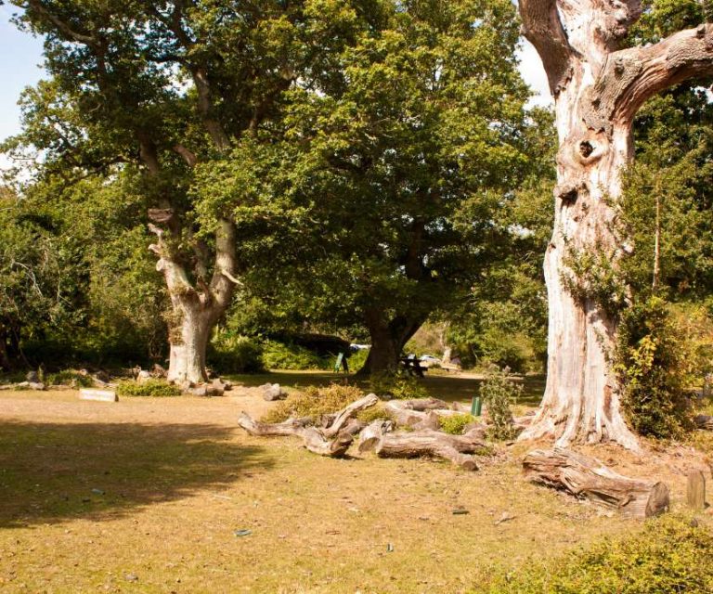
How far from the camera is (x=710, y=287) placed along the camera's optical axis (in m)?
22.7

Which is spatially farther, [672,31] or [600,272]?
[672,31]

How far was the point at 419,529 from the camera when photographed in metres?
7.99

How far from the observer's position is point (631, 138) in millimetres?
13930

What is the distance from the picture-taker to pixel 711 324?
14.0 meters

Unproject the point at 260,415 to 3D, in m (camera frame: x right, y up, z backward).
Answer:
(-2.48, -3.06, -17.95)

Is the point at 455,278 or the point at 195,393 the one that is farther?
the point at 455,278

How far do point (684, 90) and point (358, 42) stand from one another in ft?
36.3

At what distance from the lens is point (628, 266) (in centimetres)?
1247

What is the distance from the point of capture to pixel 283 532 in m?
7.70

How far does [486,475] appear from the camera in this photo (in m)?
11.0

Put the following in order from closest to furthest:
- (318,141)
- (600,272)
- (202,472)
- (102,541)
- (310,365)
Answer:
(102,541) < (202,472) < (600,272) < (318,141) < (310,365)

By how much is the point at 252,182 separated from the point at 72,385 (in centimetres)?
913

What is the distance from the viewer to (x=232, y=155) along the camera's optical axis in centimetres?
2148

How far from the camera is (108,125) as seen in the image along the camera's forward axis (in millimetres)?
23250

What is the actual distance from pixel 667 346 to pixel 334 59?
47.7 ft

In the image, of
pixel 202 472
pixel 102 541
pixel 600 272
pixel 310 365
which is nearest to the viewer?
pixel 102 541

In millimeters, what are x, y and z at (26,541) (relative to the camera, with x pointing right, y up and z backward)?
(-3212, -2381, -6766)

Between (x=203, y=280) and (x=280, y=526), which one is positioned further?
(x=203, y=280)

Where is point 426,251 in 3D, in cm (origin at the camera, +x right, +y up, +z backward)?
(281, 184, -2789)

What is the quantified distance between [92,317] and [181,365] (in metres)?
6.93

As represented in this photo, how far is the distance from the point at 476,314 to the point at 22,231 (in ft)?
55.3

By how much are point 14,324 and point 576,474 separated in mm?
21505
